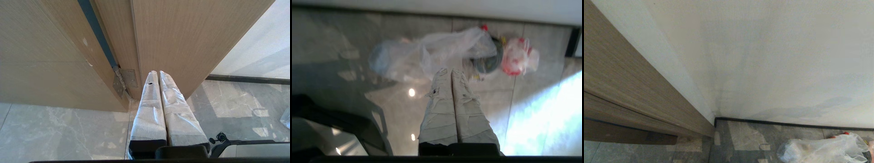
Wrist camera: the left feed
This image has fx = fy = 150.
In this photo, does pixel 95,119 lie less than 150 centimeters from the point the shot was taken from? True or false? true
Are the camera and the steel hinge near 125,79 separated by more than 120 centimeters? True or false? false
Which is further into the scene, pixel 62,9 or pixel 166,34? pixel 166,34
